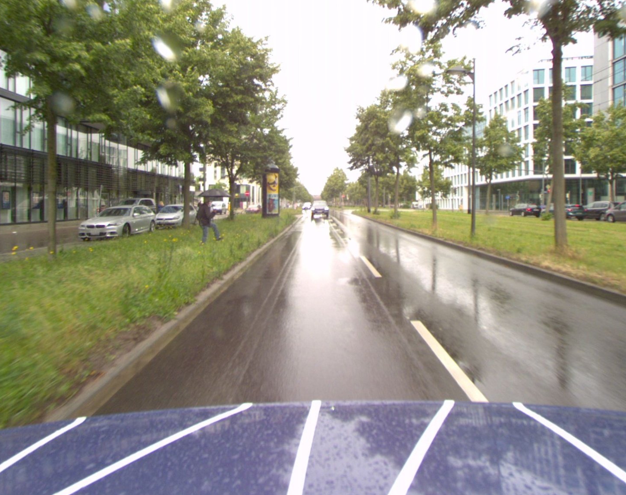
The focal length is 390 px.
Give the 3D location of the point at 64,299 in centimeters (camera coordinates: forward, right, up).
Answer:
(564, -347, -70)

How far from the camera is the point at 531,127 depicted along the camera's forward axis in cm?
7169

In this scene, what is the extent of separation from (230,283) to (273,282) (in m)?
0.90

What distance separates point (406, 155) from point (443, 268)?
1885cm

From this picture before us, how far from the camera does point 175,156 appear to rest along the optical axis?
576 inches

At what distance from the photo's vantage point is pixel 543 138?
1152 inches

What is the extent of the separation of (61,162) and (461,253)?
30110 millimetres

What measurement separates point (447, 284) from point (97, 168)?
3464 centimetres

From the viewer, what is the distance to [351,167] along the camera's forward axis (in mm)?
37147

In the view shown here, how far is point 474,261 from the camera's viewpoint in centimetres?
1057

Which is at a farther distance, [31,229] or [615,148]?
[615,148]

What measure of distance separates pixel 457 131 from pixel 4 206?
88.2 ft

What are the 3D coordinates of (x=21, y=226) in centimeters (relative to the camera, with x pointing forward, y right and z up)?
(2491, -1830, 137)

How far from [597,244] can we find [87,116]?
52.7 feet

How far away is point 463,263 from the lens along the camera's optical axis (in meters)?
10.6

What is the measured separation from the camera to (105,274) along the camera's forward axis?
8209 mm

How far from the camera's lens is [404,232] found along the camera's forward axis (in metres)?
20.0

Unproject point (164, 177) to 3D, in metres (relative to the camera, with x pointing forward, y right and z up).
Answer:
(47.26, -18.05, 8.58)

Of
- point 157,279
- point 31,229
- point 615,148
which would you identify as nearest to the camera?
point 157,279

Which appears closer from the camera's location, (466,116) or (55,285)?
(55,285)

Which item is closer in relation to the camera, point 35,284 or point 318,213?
point 35,284

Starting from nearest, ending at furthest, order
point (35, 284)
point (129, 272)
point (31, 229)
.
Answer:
point (35, 284), point (129, 272), point (31, 229)

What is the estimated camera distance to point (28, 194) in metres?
26.4
